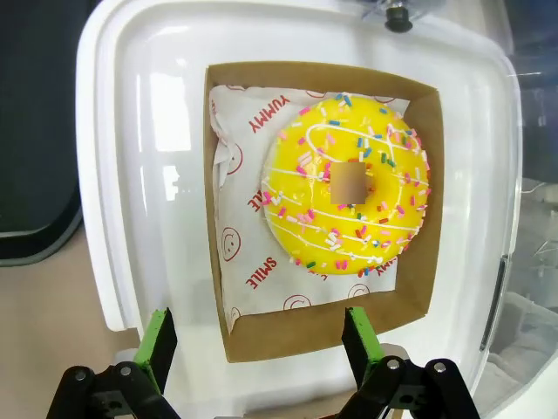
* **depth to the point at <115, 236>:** 13.5cm
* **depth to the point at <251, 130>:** 15.8cm
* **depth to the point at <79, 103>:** 11.7cm
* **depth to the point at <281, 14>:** 14.3cm
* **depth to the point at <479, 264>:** 23.7cm
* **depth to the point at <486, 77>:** 20.4cm
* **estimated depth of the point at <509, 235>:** 22.1cm
